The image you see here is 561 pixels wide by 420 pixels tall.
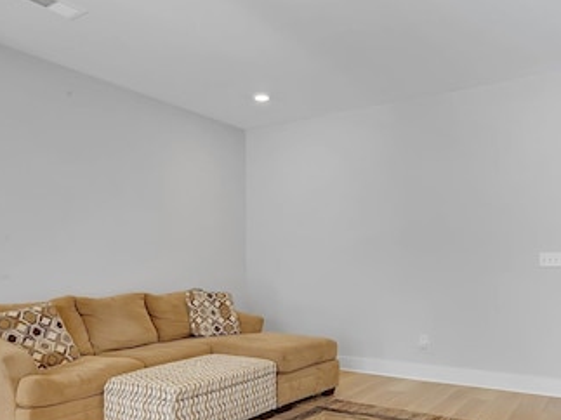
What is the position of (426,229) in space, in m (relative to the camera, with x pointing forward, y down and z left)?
(4.92, 0.20, -1.38)

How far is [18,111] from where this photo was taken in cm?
394

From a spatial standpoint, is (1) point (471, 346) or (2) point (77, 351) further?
(1) point (471, 346)

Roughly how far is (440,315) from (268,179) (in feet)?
7.95

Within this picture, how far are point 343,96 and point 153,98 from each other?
5.87 ft

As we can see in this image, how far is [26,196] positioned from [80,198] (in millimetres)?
458

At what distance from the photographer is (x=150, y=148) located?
5001 mm

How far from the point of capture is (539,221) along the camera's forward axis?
14.3ft

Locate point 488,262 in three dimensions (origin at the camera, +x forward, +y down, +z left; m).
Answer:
(4.56, 0.48, -1.83)

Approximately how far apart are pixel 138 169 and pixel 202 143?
96cm

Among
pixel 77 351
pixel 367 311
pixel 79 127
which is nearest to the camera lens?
pixel 77 351

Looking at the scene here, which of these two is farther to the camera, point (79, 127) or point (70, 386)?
point (79, 127)

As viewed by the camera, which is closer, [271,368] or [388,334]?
[271,368]

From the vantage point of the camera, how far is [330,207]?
5515 mm

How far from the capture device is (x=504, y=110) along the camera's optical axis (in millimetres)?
4581

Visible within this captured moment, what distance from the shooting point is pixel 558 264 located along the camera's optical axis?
423 cm

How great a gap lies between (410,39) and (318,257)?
2.53 m

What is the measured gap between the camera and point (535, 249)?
4351 millimetres

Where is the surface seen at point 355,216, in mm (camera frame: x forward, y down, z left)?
(5350, 76, -765)

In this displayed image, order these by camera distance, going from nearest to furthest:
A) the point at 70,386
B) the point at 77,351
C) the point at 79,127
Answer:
the point at 70,386 → the point at 77,351 → the point at 79,127

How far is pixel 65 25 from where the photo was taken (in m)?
3.53

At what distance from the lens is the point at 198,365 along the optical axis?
11.5ft

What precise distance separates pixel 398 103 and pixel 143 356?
333 cm
